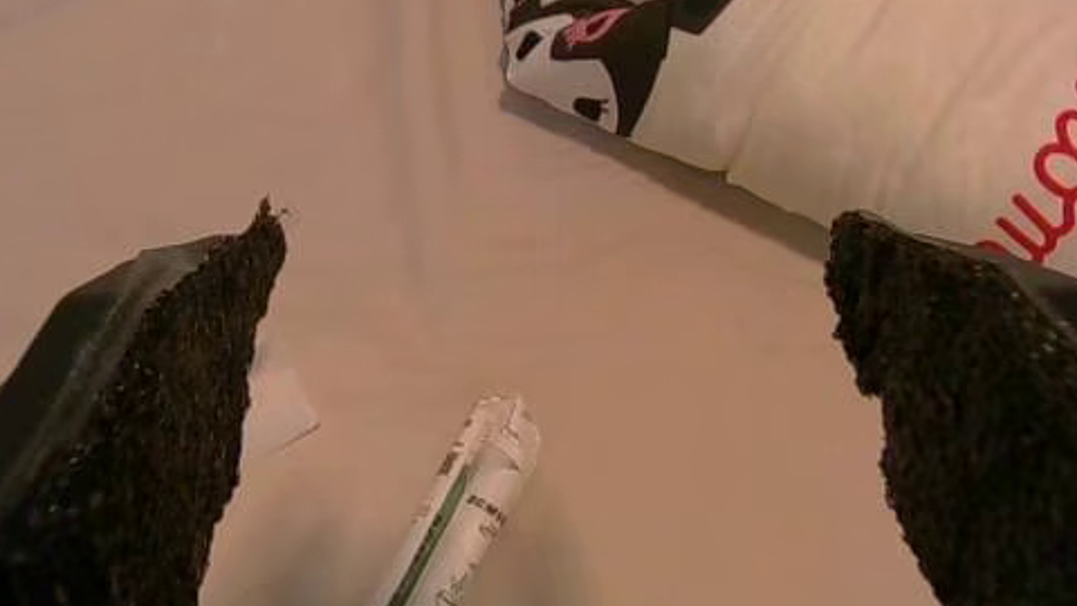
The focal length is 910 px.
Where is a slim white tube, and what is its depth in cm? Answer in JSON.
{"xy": [431, 557], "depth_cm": 31.2}
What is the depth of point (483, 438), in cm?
33.8
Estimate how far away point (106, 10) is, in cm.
49.8
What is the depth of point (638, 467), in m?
0.335
